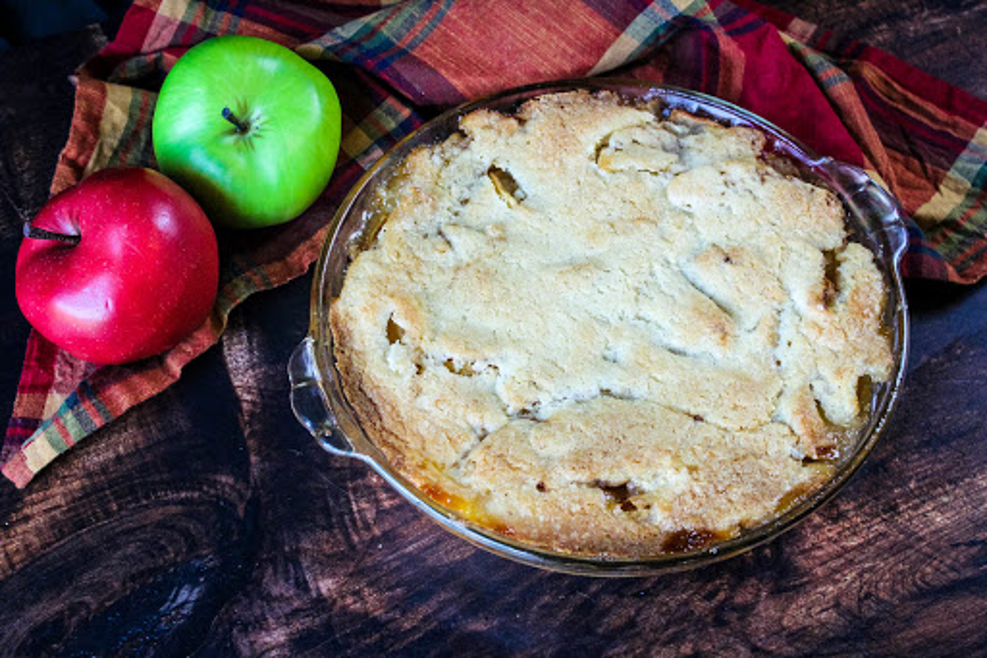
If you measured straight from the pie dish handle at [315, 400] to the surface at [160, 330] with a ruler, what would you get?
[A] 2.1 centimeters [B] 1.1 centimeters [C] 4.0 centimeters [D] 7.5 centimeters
D
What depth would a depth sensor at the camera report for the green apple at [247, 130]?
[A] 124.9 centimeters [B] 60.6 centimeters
B
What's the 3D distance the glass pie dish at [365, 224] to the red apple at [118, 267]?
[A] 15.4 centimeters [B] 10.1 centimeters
B
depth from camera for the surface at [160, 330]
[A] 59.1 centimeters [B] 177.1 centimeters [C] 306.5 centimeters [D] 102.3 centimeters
A
